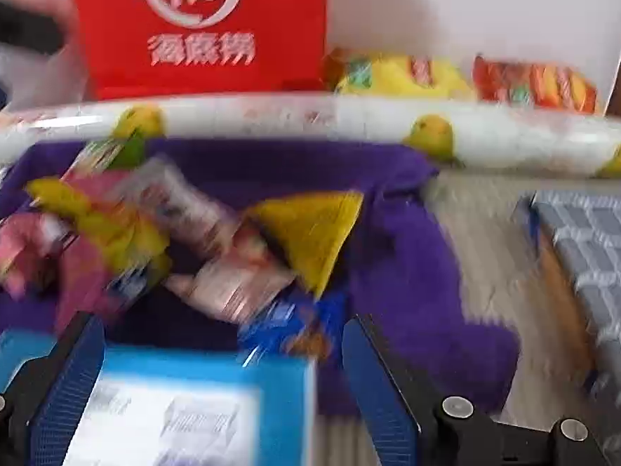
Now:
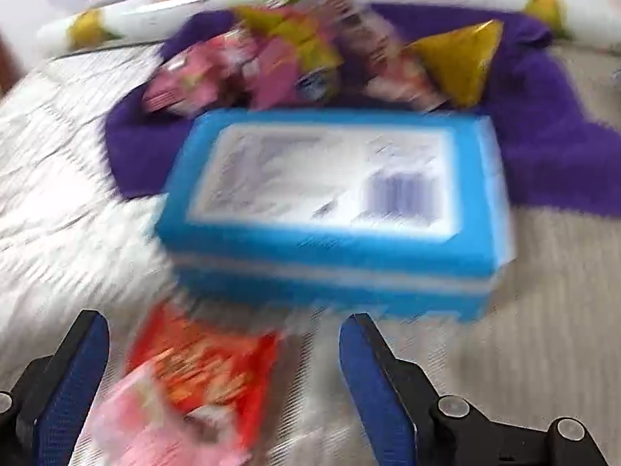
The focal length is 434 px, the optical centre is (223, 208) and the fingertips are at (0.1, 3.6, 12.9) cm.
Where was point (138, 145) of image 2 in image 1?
out of view
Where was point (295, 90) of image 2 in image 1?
[105, 294]
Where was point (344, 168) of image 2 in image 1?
[131, 443]
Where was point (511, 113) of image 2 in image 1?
[373, 288]
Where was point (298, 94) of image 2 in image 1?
[111, 296]
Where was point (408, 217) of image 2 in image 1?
out of view
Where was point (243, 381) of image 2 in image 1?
out of view
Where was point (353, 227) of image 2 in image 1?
out of view
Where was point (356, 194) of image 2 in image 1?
out of view
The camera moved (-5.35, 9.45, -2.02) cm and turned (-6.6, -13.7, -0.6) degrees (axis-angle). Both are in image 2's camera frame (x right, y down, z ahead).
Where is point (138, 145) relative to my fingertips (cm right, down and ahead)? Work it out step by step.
In image 1: out of view, so can't triangulate
Depth by eye ≈ 28.2 cm
Right of the camera ≈ -5.7 cm
Down from the camera ≈ -4.2 cm
Offset = (right, down, depth) - fingertips = (-5.7, -4.2, 28.2) - (0.1, 3.6, 12.9) = (-5.8, -7.8, 15.3) cm
Would closing now pinch that exact spot? no
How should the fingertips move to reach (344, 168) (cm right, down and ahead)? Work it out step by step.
In image 1: (131, 443)
Lens distortion: too large to triangulate
Depth by eye ≈ 19.0 cm
Right of the camera ≈ 5.5 cm
Down from the camera ≈ -1.8 cm
Offset = (right, down, depth) - fingertips = (5.5, -1.8, 19.0) - (0.1, 3.6, 12.9) = (5.4, -5.4, 6.1) cm
Would closing now pinch that exact spot? no
